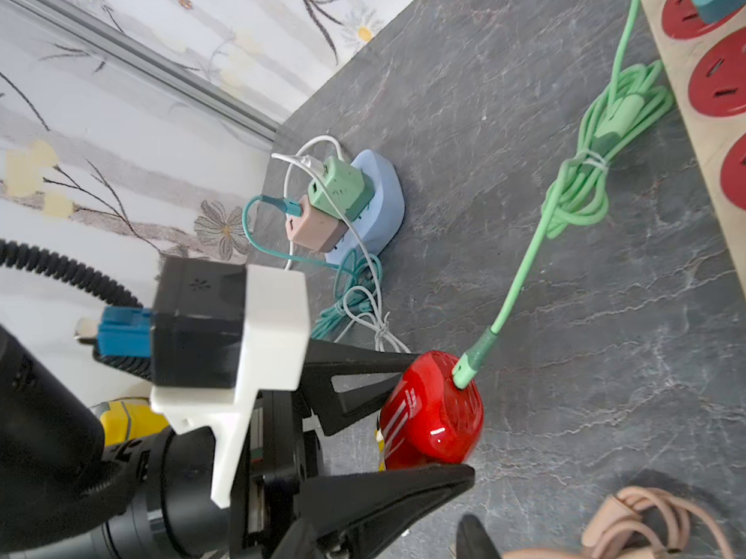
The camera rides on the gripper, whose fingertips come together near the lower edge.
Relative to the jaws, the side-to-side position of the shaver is 2.1 centimeters right.
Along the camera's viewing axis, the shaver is 17.0 centimeters out.
